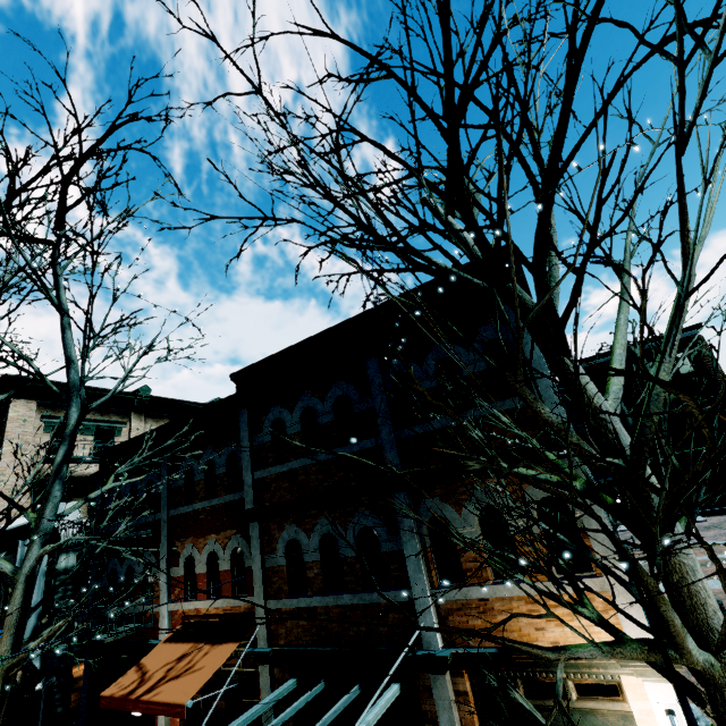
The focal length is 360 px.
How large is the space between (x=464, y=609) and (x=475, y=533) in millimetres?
1227

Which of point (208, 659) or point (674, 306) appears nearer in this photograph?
point (674, 306)

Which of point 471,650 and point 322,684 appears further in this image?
point 322,684

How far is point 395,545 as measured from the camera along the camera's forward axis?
6965mm

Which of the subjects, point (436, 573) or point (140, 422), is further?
point (140, 422)

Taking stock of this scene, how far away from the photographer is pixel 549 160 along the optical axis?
2078 millimetres

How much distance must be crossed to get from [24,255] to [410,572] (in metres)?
10.1

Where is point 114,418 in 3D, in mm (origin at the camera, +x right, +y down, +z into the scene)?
(-13558, 2996, 19766)

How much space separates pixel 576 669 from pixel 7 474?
811 inches

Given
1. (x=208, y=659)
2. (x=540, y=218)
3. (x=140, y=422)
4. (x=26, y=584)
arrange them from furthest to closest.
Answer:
(x=140, y=422) → (x=208, y=659) → (x=26, y=584) → (x=540, y=218)

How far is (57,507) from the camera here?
7016mm

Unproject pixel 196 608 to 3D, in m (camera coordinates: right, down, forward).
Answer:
(-4.51, 6.66, 9.84)

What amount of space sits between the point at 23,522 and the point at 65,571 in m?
2.41

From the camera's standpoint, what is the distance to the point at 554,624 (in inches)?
212

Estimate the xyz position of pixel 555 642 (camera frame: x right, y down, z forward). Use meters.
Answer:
(2.83, 4.11, 5.34)

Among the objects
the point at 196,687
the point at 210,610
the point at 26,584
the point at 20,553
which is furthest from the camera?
the point at 20,553

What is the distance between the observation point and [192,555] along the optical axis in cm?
1036

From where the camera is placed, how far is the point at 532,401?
73.4 inches

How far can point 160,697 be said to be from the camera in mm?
7273

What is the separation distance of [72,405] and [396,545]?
288 inches

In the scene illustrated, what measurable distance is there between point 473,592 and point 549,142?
6.33 metres

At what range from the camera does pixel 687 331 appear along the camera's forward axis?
32.3 metres

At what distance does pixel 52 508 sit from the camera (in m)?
6.94
